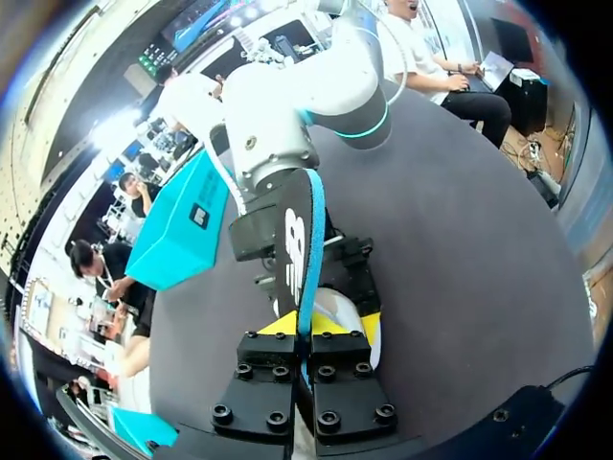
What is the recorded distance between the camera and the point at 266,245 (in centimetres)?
13.8

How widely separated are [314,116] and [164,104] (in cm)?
172.0

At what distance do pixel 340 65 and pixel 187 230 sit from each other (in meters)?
0.412

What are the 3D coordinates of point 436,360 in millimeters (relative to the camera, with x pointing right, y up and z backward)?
(144, -139, -155)

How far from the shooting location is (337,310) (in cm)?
15.8

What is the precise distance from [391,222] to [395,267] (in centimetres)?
7.0

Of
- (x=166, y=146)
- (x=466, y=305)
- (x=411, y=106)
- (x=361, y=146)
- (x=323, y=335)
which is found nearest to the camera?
(x=323, y=335)

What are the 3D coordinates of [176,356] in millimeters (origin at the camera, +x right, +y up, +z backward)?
(-298, -283, -339)

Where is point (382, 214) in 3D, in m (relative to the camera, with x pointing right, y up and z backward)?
(0.117, 0.031, -0.289)

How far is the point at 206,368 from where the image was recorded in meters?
0.288

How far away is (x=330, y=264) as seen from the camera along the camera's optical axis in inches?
7.77

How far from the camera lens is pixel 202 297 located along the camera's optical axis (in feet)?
1.293

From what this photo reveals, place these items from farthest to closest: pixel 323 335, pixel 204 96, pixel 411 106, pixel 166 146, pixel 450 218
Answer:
pixel 166 146, pixel 204 96, pixel 411 106, pixel 450 218, pixel 323 335

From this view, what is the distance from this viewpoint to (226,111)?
213 millimetres

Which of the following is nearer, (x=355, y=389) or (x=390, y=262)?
(x=355, y=389)

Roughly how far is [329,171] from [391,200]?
159 mm

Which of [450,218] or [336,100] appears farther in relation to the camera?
[450,218]

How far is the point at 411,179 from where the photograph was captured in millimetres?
293

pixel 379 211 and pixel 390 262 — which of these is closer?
pixel 390 262

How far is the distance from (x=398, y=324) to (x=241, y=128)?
0.932 feet

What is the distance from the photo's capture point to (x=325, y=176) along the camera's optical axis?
399 mm

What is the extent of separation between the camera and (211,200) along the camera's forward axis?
49.8 centimetres

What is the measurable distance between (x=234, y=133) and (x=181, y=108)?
1.552 metres
